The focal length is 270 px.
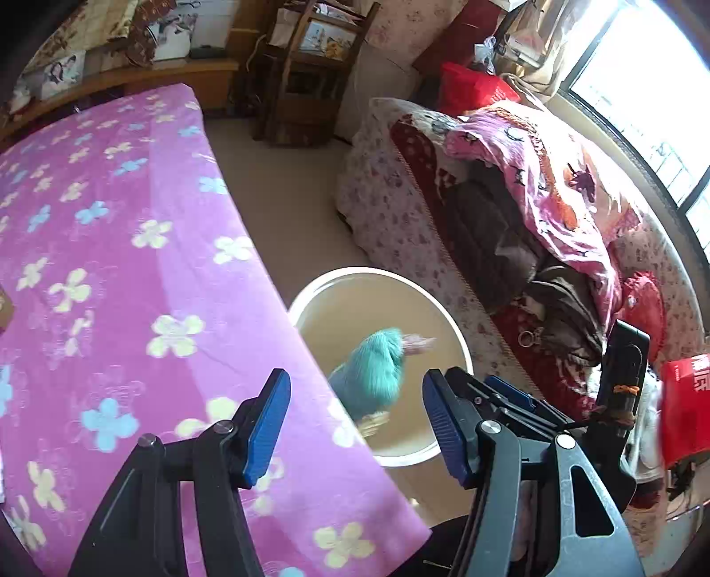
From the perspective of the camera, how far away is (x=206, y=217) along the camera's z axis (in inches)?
8.66

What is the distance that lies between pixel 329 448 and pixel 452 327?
0.928 ft

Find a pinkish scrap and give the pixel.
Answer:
(420, 343)

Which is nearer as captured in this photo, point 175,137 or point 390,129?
point 175,137

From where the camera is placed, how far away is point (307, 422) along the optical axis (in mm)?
163

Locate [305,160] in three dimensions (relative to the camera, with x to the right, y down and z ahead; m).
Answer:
(-0.231, -0.685, 1.154)

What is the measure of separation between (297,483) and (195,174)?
1.033ft

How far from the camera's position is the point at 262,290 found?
0.205 metres

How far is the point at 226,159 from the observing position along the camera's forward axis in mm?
964

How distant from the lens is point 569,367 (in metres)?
0.435

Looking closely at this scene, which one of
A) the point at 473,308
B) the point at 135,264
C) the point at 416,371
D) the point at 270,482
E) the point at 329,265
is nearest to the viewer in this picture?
the point at 270,482

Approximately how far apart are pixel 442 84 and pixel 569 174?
0.527 m

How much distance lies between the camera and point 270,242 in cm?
81.5

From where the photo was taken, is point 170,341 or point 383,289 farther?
point 383,289

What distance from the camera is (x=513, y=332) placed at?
500mm

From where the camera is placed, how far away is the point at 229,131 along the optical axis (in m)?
1.101

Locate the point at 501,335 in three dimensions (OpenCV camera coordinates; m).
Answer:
(0.316, 0.066, 0.524)

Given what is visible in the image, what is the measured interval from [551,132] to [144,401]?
902 millimetres
